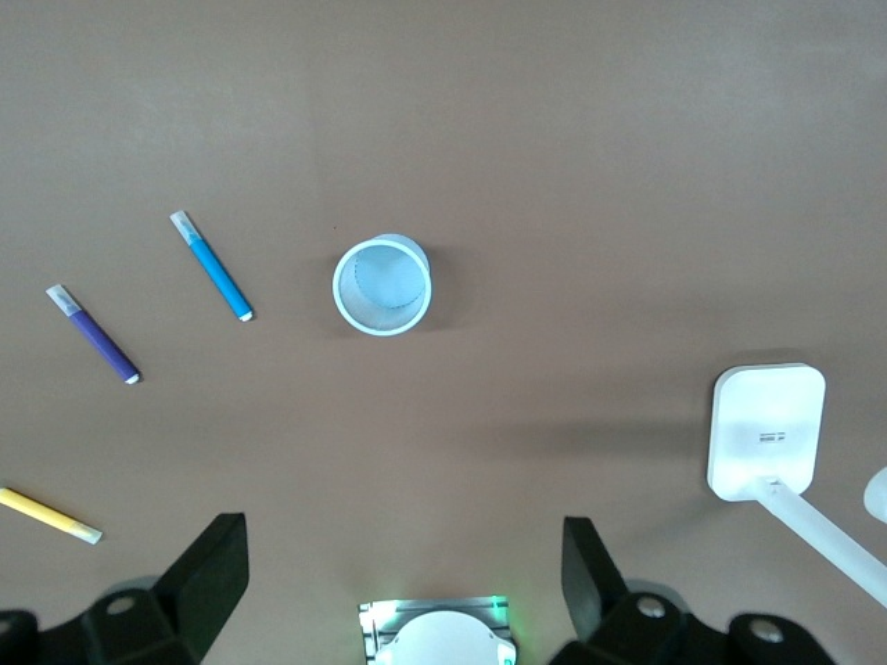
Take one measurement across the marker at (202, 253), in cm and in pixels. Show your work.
True span ≈ 13.5 cm
Endpoints: (174, 212), (249, 319)
Span in the image = √((249 − 174)² + (319 − 212)²) = 131 px
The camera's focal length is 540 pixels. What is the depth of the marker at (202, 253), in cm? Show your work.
Distance from the camera = focal length × true span / span in the image = 540 × 13.5 / 131 = 55.6 cm
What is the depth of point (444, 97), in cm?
53.1
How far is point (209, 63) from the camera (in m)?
0.524
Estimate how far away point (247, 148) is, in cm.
54.7
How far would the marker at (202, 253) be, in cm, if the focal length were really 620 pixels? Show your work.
Distance from the camera = focal length × true span / span in the image = 620 × 13.5 / 131 = 63.9 cm
